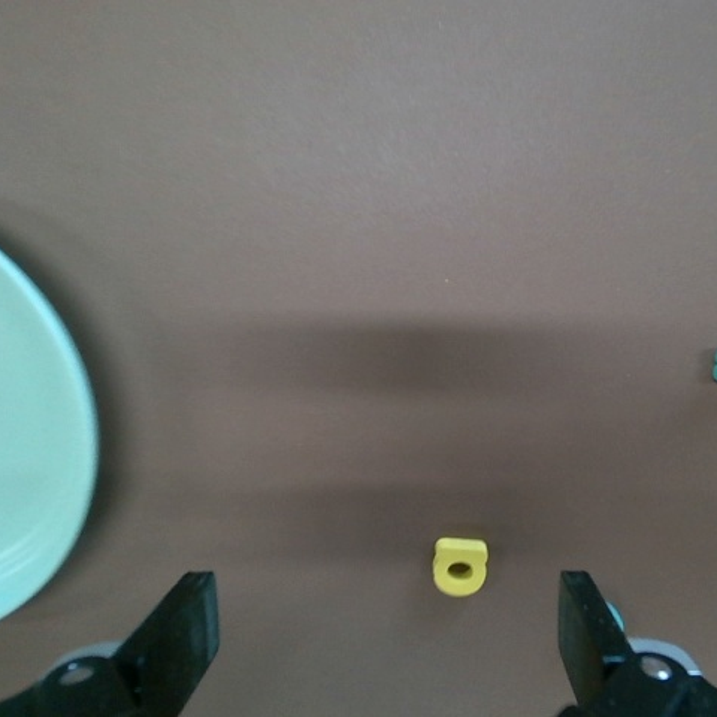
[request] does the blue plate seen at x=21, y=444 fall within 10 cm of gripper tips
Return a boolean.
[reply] False
